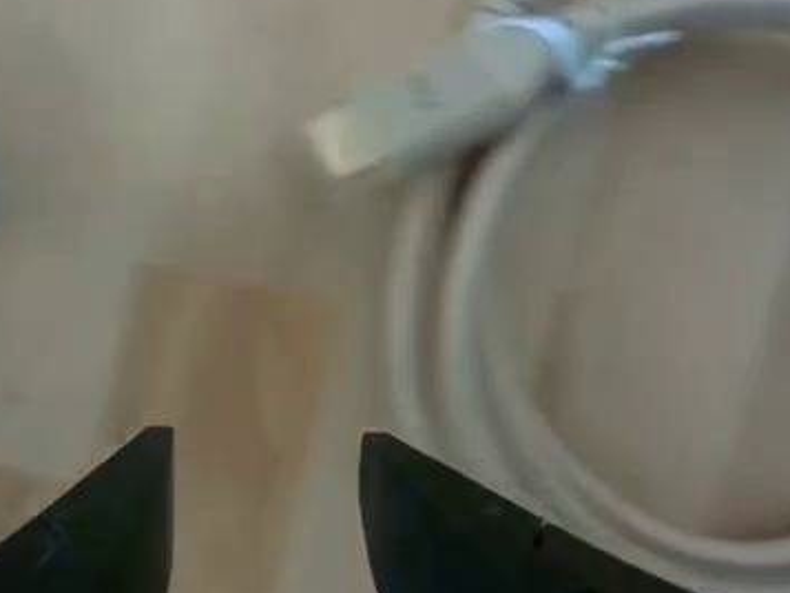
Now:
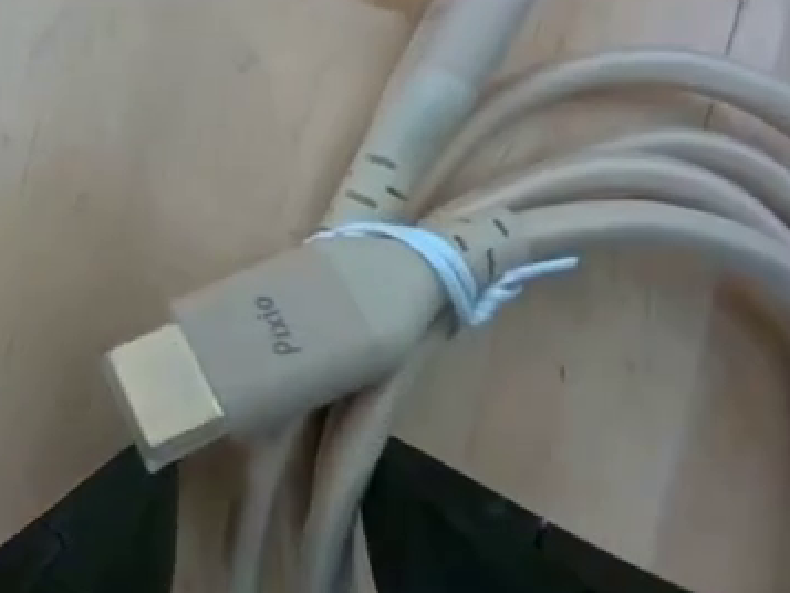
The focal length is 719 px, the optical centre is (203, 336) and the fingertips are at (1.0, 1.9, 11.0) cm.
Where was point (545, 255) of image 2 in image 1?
[647, 29]
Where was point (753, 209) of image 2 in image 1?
out of view
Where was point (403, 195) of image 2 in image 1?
[528, 5]
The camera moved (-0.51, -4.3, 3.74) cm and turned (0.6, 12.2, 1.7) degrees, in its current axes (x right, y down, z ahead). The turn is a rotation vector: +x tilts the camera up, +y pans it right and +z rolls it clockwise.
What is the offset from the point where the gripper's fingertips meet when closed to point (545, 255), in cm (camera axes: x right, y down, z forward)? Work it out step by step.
Match in image 1: (647, 29)
Lens distortion: small
With the camera's turn undone = (647, 29) rotated by (-0.6, -12.2, -1.7) degrees = (448, 57)
Disparity in y = 57 - 255 = -198 px
Pixels from centre = 57 - 336 = -279 px
Depth = (focal length × move down - pixels from centre × move ahead) / disparity = (719 × (-4.3) - (-279) × 3.74) / (-198) = (-3091.7 - (-1043.46)) / (-198) = -2048.24 / (-198) = 10.3 cm
Right of the camera = (x - centre x) × depth / focal length = (545 - 203) × 10.3 / 719 = 4.9 cm
Down from the camera = (y - centre y) × depth / focal length = (255 - 336) × 10.3 / 719 = -1.2 cm
Offset = (right, down, depth) - fingertips = (4.9, -1.2, 10.3) - (1.0, 1.9, 11.0) = (3.9, -3.1, -0.7) cm
Would closing now pinch that exact spot? no
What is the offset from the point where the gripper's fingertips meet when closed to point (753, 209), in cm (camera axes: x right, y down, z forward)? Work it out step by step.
Match in image 1: out of view, so can't triangulate
Depth by eye ≈ 11.2 cm
Right of the camera = (x - centre x) × depth / focal length = (753 - 203) × 11.2 / 719 = 8.6 cm
Down from the camera = (y - centre y) × depth / focal length = (209 - 336) × 11.2 / 719 = -2.0 cm
Offset = (right, down, depth) - fingertips = (8.6, -2.0, 11.2) - (1.0, 1.9, 11.0) = (7.6, -3.9, 0.2) cm
Would closing now pinch that exact spot? no
